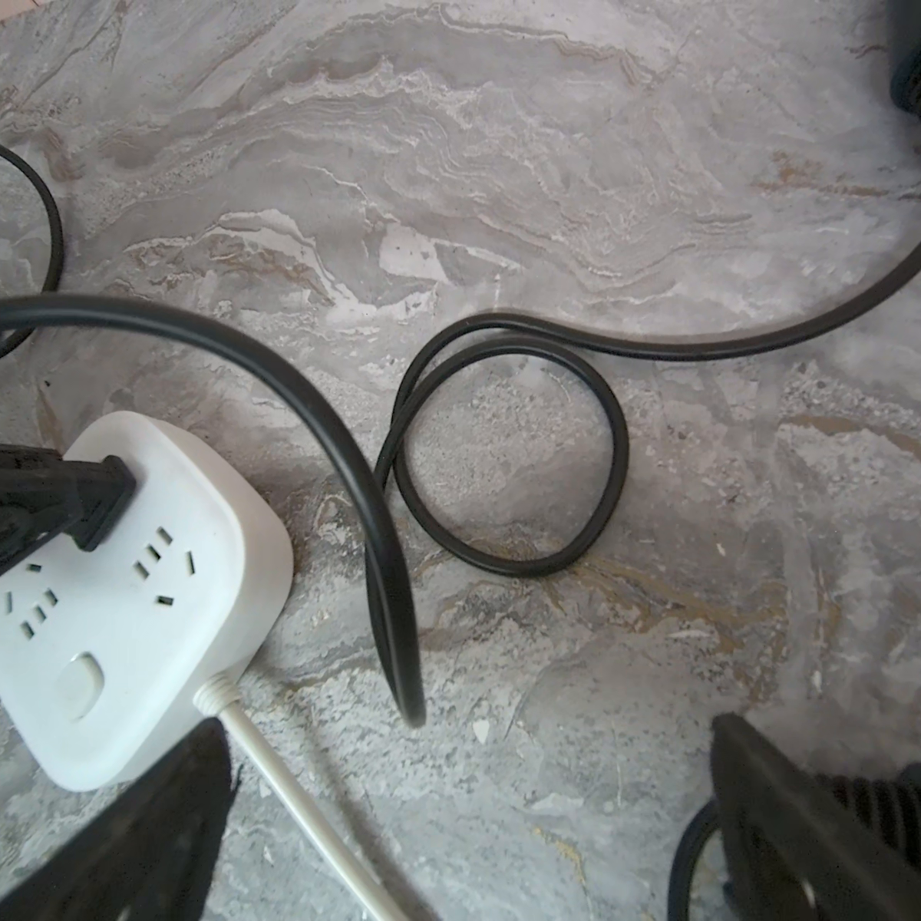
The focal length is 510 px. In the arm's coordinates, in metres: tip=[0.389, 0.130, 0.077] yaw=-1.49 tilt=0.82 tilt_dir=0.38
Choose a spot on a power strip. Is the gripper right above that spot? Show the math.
Power strip: pixel (102, 631)
Where the gripper would land: (540, 703)
Gap right in the image ≈ -0.138 m
Gap up in the image ≈ 0.017 m
Image right, in the arm's axes = (cos(yaw), sin(yaw)) = (cos(-1.49), sin(-1.49)) = (0.081, -0.997)
Image up, in the arm's axes = (-sin(yaw), cos(yaw)) = (0.997, 0.081)
Move = gap right · image right + gap up · image up = -0.138 · (0.081, -0.997) + 0.017 · (0.997, 0.081) = (0.006, 0.139) m
New position = tip + move = (0.389, 0.130) + (0.006, 0.139) = (0.395, 0.269) m
Length of the move = √(0.006² + 0.139²) = 0.139 m
Lined up (within 0.02 m)? 0.139 ≥ 0.02, so no
